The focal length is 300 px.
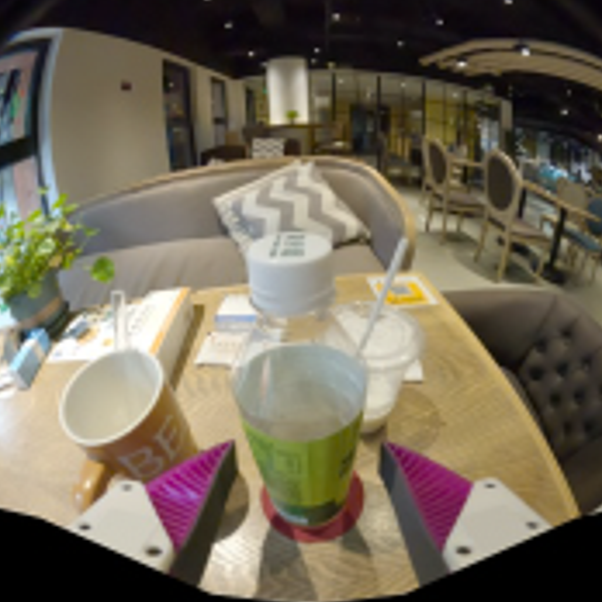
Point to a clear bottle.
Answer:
(302,403)

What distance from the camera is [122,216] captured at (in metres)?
1.313

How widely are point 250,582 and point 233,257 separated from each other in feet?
3.605

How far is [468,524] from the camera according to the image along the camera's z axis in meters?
0.062

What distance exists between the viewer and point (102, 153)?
1717 millimetres

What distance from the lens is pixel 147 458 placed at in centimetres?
15.7

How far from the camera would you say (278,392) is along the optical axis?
113 millimetres

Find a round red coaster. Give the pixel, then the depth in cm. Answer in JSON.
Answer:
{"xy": [309, 534], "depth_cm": 19.1}

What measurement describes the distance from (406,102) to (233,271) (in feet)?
18.964

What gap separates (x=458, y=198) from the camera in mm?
2394

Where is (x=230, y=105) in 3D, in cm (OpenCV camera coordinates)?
(-142.0, -393.6, 495.6)

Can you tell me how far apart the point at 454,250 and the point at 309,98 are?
363.1 centimetres

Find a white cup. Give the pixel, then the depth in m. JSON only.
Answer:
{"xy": [126, 409], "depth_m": 0.207}

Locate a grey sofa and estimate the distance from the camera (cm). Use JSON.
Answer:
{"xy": [164, 209], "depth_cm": 131.8}

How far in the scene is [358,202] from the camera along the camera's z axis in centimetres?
122.0

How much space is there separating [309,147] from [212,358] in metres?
4.587

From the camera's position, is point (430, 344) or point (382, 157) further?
point (382, 157)

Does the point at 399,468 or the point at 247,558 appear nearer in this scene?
the point at 399,468

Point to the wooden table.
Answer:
(25,448)

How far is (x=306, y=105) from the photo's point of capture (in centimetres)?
418.4

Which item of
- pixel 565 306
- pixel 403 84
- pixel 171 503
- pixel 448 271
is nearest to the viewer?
pixel 171 503

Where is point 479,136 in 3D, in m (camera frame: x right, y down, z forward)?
(3.529, -3.457, 4.613)

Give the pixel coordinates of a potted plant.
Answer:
(29,261)
